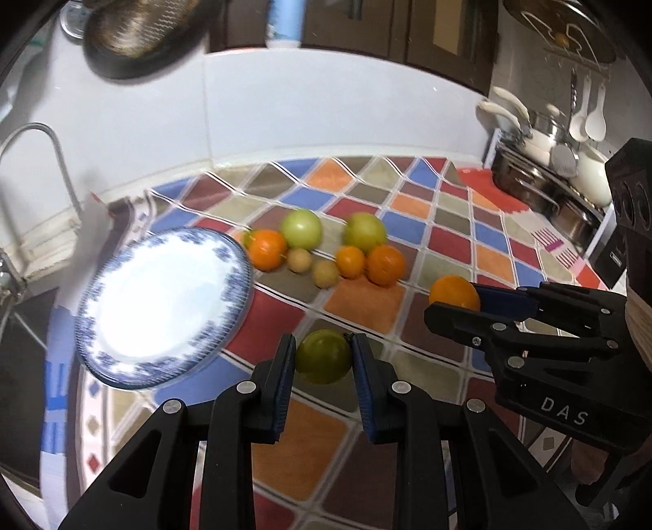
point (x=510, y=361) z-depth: 75 mm.
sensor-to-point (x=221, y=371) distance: 182 mm.
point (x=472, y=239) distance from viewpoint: 346 mm.
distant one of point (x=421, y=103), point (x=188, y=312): Point (x=421, y=103).
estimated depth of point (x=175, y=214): 345 mm.
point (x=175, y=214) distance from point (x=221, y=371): 286 mm.
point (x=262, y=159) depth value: 393 mm.
